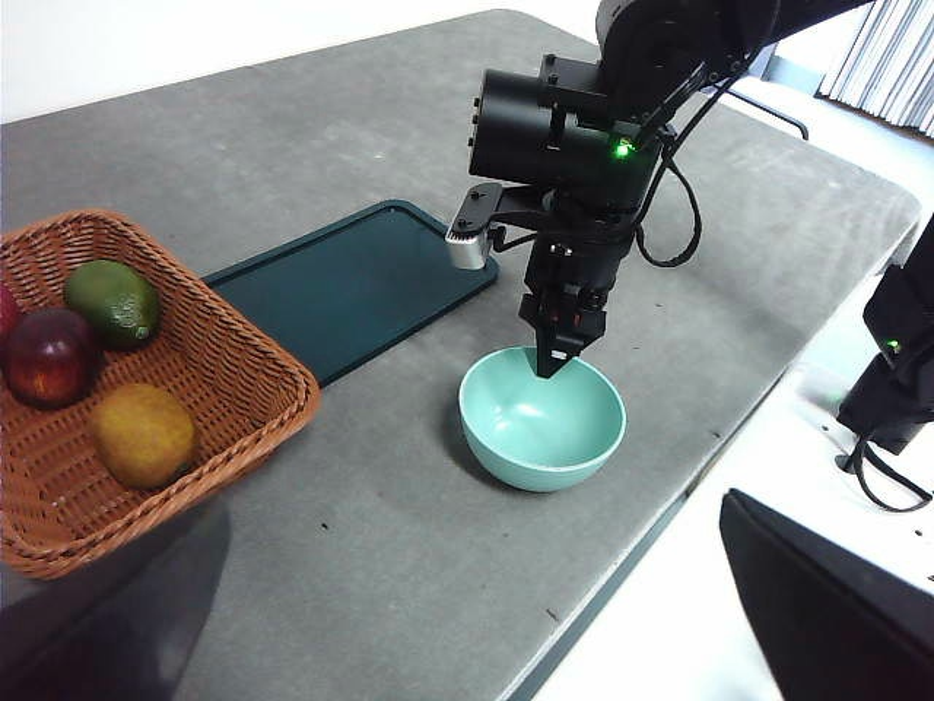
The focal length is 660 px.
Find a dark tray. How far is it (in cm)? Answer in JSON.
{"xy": [352, 285], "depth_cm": 61.2}
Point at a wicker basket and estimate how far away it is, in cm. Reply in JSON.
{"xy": [221, 367], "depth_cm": 48.7}
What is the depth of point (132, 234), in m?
0.531
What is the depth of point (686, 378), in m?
0.588
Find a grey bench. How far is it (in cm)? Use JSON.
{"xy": [367, 132], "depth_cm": 82.4}
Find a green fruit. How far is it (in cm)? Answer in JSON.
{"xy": [111, 303], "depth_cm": 48.1}
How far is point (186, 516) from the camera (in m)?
0.110
